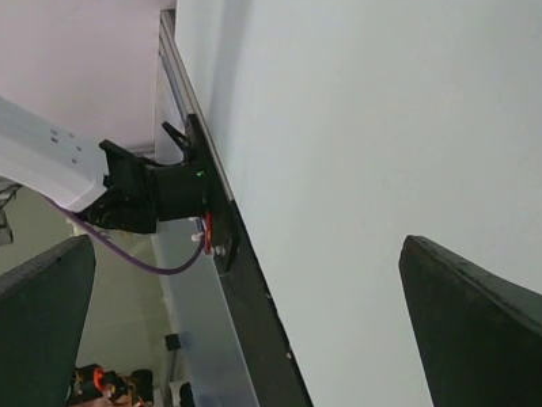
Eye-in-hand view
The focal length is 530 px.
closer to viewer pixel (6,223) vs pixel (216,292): Pixel (216,292)
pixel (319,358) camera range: 40.0 centimeters
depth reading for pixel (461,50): 22.0 centimeters
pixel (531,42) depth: 18.7 centimeters
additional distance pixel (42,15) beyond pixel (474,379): 60.7 centimeters
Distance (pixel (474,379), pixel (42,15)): 76.3 centimeters
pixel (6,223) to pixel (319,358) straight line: 82.8 centimeters
